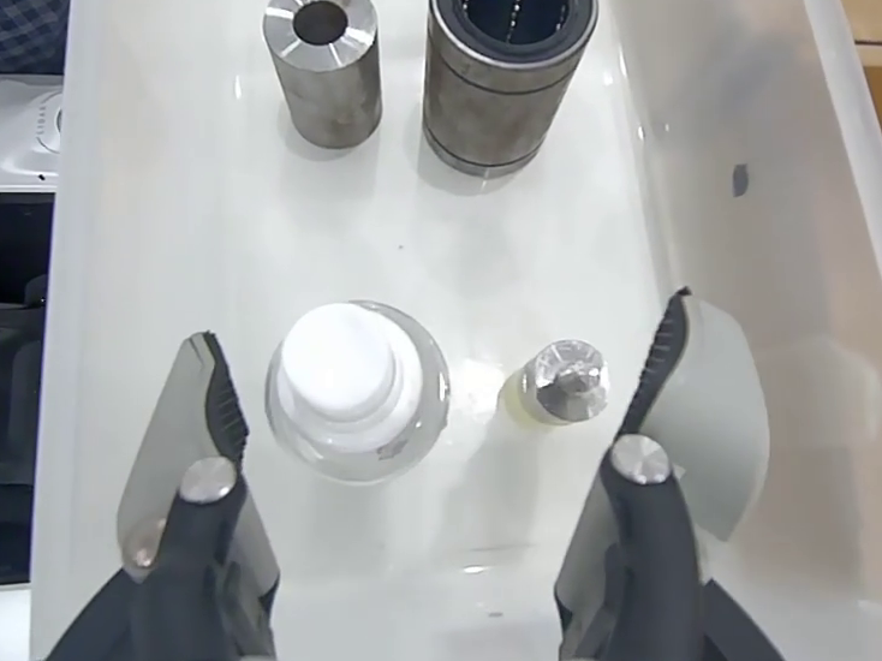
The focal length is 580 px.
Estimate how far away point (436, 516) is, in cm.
21.2
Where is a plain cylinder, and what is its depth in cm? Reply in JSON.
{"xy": [322, 21], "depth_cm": 19.5}
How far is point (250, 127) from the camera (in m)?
0.238
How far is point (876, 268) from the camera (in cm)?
13.0
